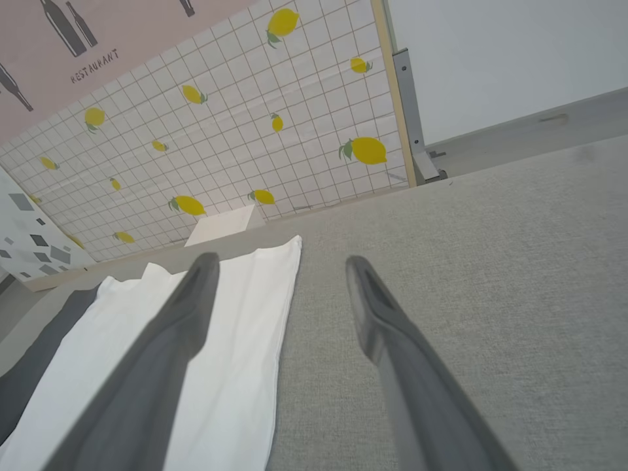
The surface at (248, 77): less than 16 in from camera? No
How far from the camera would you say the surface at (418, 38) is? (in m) Approximately 0.853 m
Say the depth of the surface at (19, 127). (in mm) Approximately 885 mm
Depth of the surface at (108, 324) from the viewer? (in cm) Approximately 38.3 cm
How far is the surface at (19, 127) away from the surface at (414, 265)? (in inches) Approximately 47.8 in
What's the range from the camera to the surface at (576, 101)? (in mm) Approximately 939 mm
